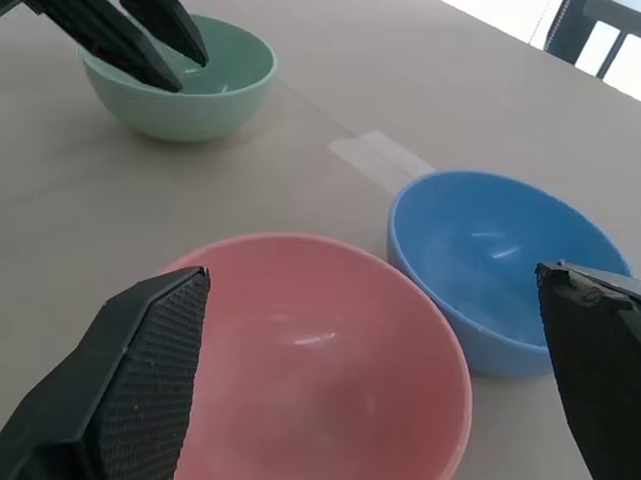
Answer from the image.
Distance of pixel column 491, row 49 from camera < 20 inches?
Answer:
No.
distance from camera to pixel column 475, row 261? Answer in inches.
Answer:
Its depth is about 12.7 inches.
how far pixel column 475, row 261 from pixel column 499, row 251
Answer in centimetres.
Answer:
I'd say 1.6 centimetres.
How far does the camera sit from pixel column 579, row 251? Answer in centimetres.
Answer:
Pixel column 579, row 251 sits about 30.9 centimetres away.
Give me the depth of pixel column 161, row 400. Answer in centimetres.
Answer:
The camera is 7.7 centimetres from pixel column 161, row 400.
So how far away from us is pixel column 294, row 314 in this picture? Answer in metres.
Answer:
0.254 metres or so.
